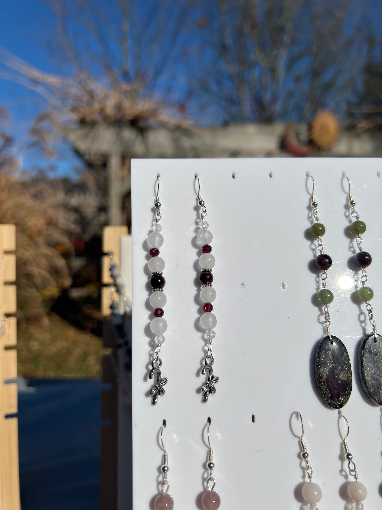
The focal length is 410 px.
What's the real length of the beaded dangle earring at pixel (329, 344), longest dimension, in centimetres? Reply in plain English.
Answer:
Best guess, 8.3 cm.
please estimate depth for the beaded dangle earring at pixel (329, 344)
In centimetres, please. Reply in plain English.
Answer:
Depth: 14.6 cm.
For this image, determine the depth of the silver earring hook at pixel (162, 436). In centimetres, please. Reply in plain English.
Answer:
Close to 13.9 cm.
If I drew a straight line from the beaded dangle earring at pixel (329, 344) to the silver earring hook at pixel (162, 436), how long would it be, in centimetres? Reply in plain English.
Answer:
About 6.7 cm.
